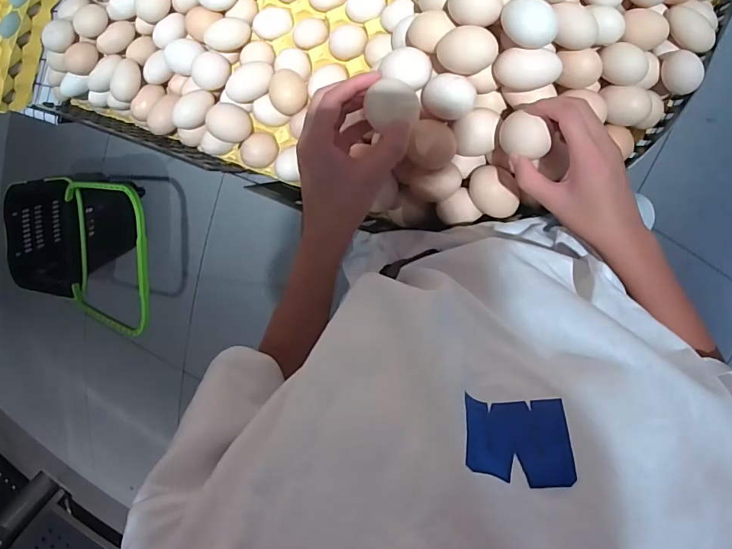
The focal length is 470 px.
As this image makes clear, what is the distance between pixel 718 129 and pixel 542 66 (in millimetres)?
1113

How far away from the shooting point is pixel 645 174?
3.711ft

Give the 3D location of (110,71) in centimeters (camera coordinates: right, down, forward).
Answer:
(-33.0, -26.1, 48.3)

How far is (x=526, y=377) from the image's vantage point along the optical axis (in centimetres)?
21.8

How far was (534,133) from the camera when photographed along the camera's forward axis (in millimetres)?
338

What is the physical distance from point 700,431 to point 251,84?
498mm

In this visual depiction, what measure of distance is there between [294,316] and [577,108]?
27.4cm

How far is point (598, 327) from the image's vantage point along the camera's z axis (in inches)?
9.52

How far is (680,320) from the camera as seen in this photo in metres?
0.31

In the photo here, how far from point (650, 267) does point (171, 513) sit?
0.36 m

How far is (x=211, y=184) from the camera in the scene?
1485mm

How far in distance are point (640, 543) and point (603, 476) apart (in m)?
0.04

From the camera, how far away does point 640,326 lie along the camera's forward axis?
249 mm

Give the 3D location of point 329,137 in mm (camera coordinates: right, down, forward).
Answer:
(-29, -101, 335)

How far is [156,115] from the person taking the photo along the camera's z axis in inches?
19.80

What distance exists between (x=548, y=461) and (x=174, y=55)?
55.2 centimetres

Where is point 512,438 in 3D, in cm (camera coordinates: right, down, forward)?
(6.5, 7.3, 19.2)

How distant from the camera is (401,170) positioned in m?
0.45
